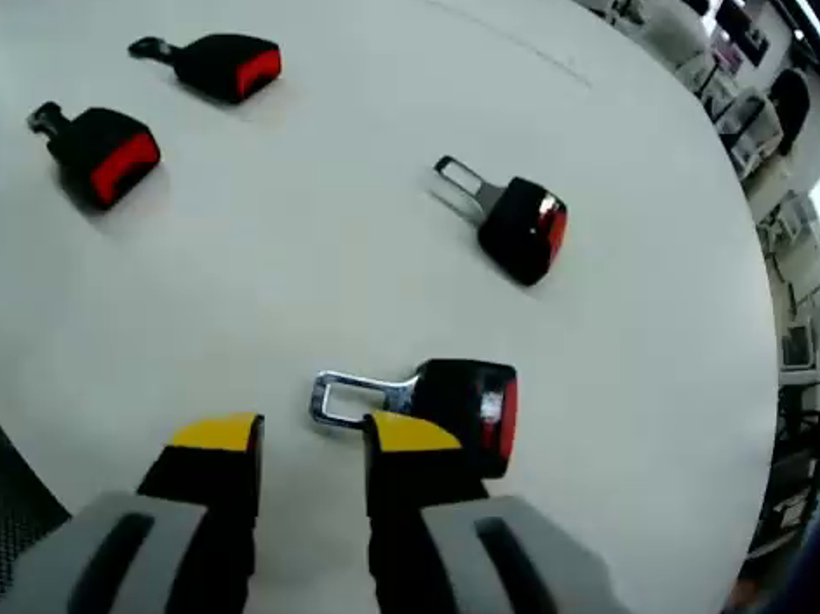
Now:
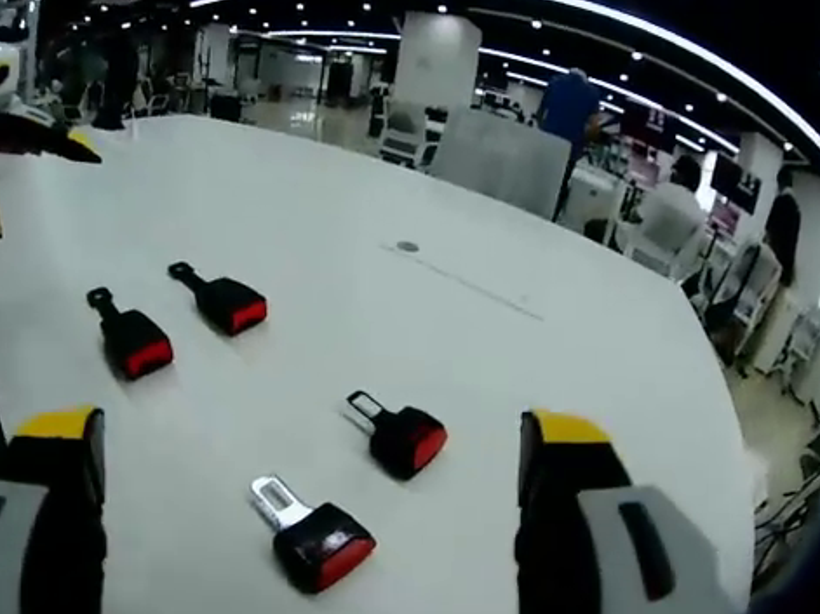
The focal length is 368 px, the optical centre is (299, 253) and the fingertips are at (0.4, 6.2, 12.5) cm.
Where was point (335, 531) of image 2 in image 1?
[482, 394]
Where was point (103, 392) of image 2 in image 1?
[70, 237]
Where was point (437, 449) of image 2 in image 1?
[561, 238]
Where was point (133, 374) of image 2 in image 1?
[105, 200]
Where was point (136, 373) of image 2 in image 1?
[110, 196]
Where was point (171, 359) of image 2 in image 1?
[157, 157]
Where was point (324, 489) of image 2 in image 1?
[442, 311]
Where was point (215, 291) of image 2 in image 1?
[202, 49]
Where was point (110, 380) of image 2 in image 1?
[75, 216]
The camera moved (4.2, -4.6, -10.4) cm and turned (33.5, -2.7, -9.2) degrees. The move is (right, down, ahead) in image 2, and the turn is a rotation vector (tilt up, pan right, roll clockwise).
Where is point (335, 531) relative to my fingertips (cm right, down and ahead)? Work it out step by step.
Same point in image 1: (482, 394)
Lens distortion: too large to triangulate
Depth by eye ≈ 16.9 cm
Right of the camera ≈ 2.1 cm
Down from the camera ≈ 16.3 cm
Offset = (right, down, depth) - fingertips = (2.1, 16.3, 16.9) - (0.4, 6.2, 12.5) = (1.7, 10.1, 4.4) cm
Is that point where the fingertips would close? no
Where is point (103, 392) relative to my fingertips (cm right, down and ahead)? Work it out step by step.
Same point in image 1: (70, 237)
Lens distortion: too large to triangulate
Depth by eye ≈ 26.7 cm
Right of the camera ≈ -16.8 cm
Down from the camera ≈ 12.0 cm
Offset = (right, down, depth) - fingertips = (-16.8, 12.0, 26.7) - (0.4, 6.2, 12.5) = (-17.2, 5.8, 14.2) cm
Is that point where the fingertips would close? no
